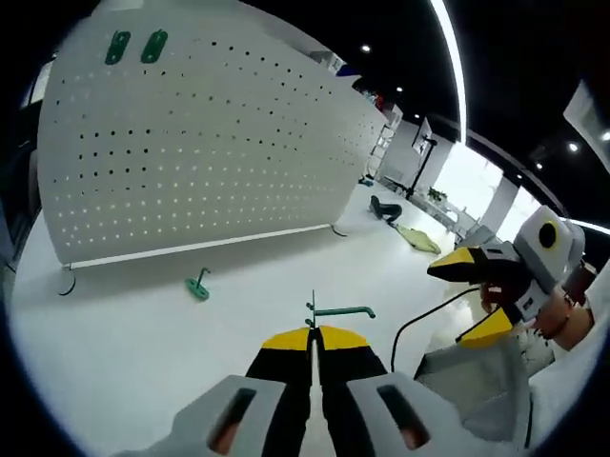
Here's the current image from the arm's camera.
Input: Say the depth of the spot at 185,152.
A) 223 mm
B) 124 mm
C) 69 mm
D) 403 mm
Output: A) 223 mm
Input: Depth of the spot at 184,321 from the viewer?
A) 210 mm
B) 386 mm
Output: A) 210 mm
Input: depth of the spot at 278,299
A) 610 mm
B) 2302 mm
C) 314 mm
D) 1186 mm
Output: C) 314 mm
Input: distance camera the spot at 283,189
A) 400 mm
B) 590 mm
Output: A) 400 mm
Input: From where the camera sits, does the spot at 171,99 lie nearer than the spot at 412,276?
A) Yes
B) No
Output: A) Yes
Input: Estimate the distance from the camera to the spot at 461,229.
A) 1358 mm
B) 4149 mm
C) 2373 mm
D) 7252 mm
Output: B) 4149 mm
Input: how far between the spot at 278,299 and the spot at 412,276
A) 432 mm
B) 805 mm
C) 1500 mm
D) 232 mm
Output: A) 432 mm
